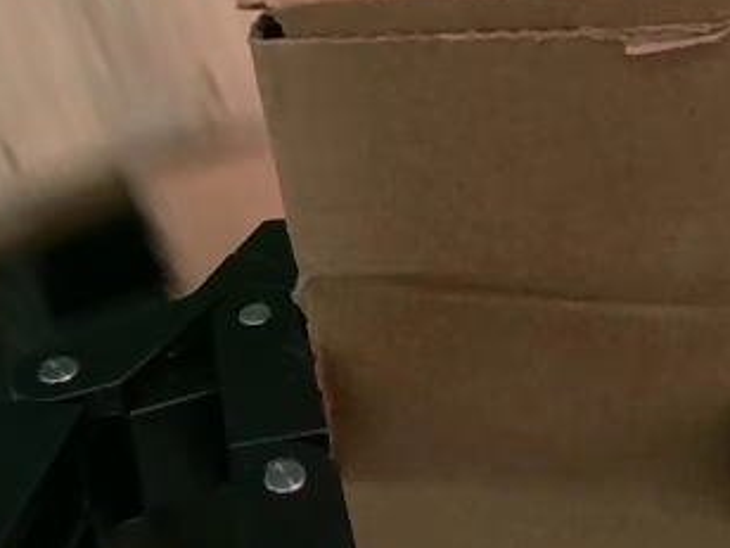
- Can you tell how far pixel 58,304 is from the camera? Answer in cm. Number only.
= 57.9
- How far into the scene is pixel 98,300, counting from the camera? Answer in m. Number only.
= 0.572
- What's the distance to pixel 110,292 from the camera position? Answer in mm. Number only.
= 570
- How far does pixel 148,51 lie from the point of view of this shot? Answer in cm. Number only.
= 53.0
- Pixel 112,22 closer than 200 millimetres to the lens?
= nope
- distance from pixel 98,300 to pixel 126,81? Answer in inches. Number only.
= 4.7
